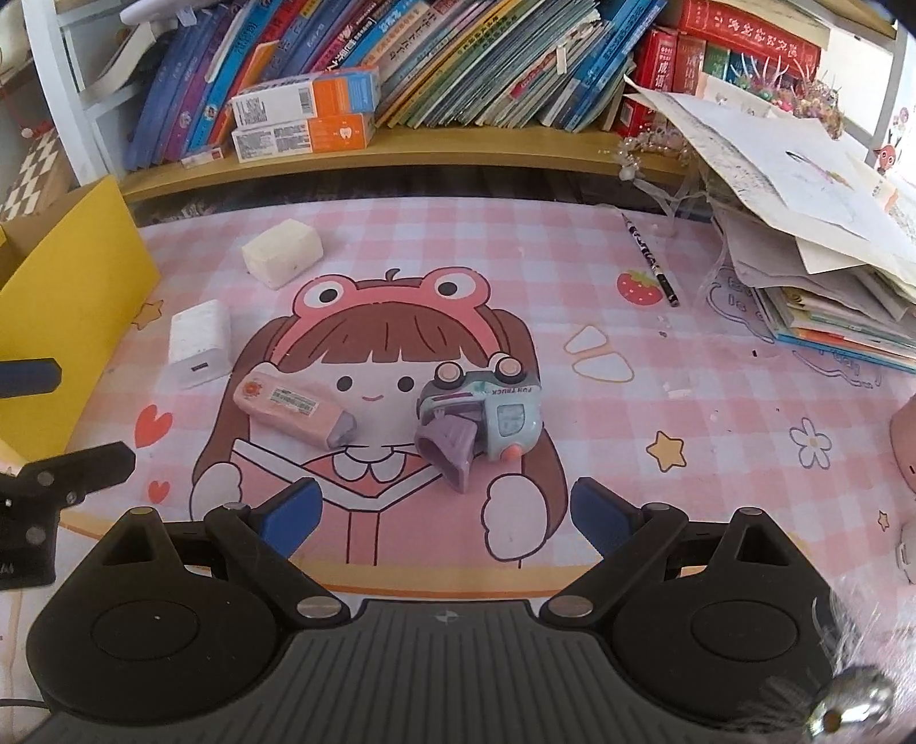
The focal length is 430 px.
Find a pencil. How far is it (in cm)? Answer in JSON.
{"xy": [650, 257], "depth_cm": 31.5}
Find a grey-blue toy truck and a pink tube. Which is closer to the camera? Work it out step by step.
Grey-blue toy truck: pixel (484, 419), depth ≈ 19.2 cm
Pink tube: pixel (295, 412), depth ≈ 22.0 cm
Compare the depths: 19.2 < 22.0
Answer: grey-blue toy truck
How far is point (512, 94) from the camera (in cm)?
36.8
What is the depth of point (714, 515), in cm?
19.1
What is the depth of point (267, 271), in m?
0.292
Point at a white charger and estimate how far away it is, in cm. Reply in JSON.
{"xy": [198, 343], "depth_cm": 24.1}
